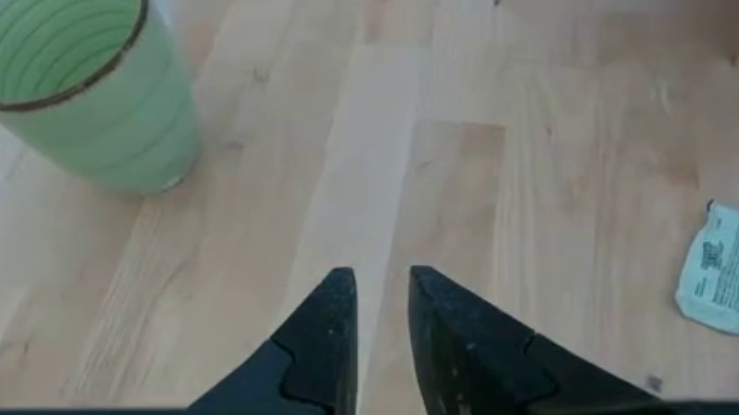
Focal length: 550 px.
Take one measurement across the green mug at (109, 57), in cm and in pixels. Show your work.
Actual size: about 8.0 cm
Edges: (36, 149), (151, 6)
Apparent size = sqrt((151 - 36)^2 + (149 - 6)^2) = 184 px
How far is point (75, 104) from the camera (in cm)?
21.7
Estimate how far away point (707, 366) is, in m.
0.225
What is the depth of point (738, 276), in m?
0.237
